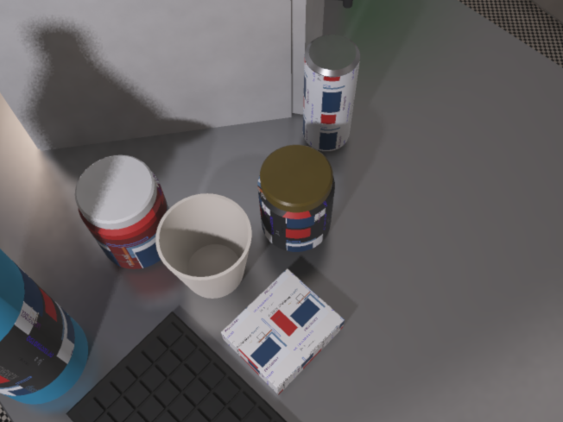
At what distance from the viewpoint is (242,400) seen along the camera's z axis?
532 millimetres

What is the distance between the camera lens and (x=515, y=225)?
2.059ft

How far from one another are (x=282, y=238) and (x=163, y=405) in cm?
19.0

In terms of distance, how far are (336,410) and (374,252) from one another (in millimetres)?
163

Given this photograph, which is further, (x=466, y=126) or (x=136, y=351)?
(x=466, y=126)

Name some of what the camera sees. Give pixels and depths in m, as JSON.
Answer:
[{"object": "can", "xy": [329, 91], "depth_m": 0.579}, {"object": "cup", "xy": [205, 243], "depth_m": 0.616}, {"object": "jar", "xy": [122, 209], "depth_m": 0.527}]

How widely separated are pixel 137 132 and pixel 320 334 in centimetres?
31.5

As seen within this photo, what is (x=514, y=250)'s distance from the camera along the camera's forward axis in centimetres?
61.4

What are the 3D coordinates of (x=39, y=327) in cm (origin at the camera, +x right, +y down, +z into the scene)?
(-18.8, 9.1, 46.2)

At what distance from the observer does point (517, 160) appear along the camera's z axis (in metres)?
0.666

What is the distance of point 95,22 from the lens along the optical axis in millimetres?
532

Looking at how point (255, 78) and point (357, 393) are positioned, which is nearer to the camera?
point (357, 393)

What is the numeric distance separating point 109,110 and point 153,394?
0.988ft

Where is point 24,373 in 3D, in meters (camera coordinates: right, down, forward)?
(-0.206, 0.130, 0.475)

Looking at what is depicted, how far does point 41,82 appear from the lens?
58.8 cm

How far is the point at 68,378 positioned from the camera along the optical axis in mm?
541

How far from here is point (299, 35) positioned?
58.8cm
